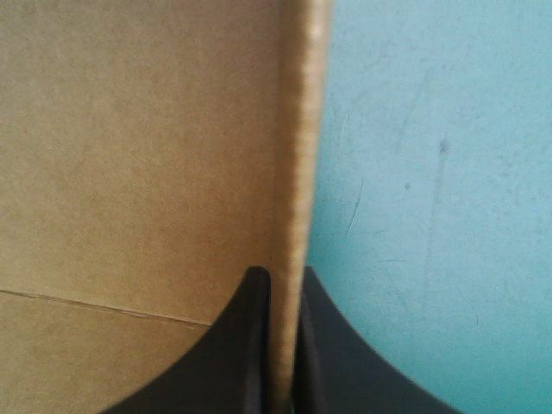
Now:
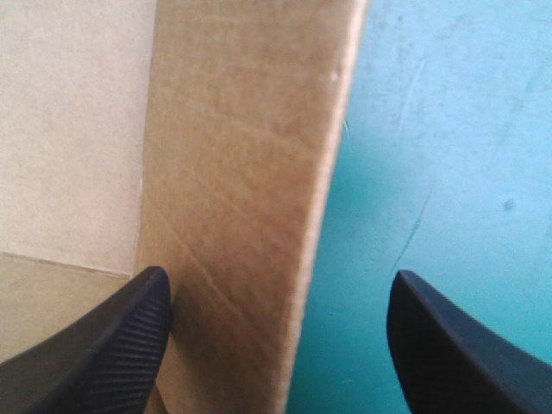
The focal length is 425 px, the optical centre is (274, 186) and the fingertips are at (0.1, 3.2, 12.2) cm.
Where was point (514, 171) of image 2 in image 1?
[407, 166]
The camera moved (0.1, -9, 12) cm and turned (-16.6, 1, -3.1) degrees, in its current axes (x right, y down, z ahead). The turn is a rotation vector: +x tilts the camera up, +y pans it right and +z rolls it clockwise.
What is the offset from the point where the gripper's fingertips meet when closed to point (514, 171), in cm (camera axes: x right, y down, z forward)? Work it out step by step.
In image 1: (407, 166)
Lens distortion: small
Corrected for the turn = (407, 166) rotated by (16.6, -1, 3.1) degrees = (410, 45)
Parallax in y = 45 − 171 = -126 px
Pixels from centre = 45 − 186 = -141 px
Depth = (focal length × move down − pixels from centre × move ahead) / parallax = (425 × (-9) − (-141) × 12) / (-126) = (-3825 − (-1692)) / (-126) = -2133 / (-126) = 16.9 cm
Right of the camera = (x − centre x) × depth / focal length = (514 − 274) × 16.9 / 425 = 9.5 cm
Down from the camera = (y − centre y) × depth / focal length = (171 − 186) × 16.9 / 425 = -0.6 cm
From the fingertips = (right, down, depth) − fingertips = (9.5, -0.6, 16.9) − (0.1, 3.2, 12.2) = (9.4, -3.8, 4.7) cm
If I closed now, would that point be between the fingertips? no
